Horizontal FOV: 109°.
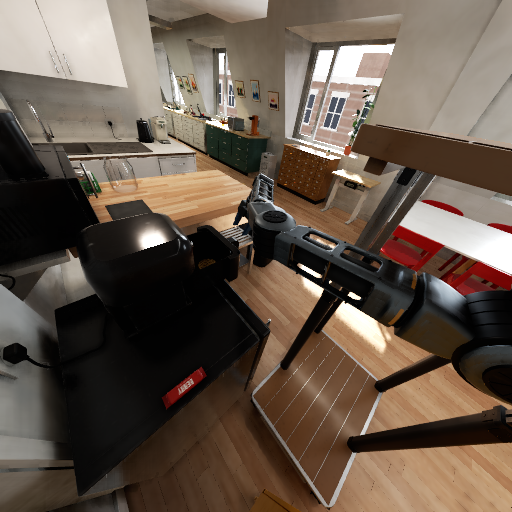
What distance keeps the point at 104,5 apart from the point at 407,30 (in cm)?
304.5

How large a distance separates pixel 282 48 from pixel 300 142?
57.24 inches

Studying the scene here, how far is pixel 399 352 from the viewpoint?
158.1cm

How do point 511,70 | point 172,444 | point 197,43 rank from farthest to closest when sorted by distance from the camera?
point 197,43, point 511,70, point 172,444

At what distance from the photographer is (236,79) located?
4158 millimetres

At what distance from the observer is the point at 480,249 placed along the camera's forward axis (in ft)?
5.306

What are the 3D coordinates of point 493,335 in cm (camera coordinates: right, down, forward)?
(28.3, 9.5, 21.4)

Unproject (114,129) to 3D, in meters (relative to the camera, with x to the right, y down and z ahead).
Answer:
(-1.773, -1.585, 2.251)

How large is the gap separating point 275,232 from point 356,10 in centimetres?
366.9

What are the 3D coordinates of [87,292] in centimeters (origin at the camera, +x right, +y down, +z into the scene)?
(-132.7, 28.8, 141.5)

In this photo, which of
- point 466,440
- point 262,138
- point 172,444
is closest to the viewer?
point 466,440

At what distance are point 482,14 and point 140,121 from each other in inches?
140.44

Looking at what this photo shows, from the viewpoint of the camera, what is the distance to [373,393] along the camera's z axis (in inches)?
47.08

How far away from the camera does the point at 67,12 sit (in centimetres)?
142.5

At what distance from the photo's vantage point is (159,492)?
0.884m

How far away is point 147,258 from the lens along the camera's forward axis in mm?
486

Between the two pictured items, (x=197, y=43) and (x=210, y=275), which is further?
(x=197, y=43)

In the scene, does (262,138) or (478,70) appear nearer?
(478,70)

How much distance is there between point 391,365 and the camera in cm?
148.8

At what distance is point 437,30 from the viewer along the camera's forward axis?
73.86 inches

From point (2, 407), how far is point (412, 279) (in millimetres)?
821

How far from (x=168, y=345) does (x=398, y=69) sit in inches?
146.30

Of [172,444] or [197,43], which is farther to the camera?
[197,43]
